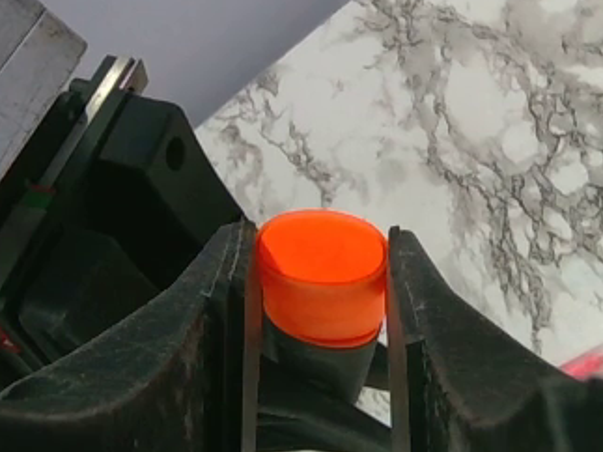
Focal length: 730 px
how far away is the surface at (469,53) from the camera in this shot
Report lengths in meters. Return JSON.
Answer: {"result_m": 0.510}
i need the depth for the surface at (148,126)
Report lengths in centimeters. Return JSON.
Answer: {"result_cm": 16.7}
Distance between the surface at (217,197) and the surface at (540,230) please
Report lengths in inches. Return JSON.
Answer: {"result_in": 10.8}
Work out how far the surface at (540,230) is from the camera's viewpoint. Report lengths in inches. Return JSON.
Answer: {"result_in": 16.2}
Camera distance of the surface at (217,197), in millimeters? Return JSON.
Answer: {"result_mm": 187}
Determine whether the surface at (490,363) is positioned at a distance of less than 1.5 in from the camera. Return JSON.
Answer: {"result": false}
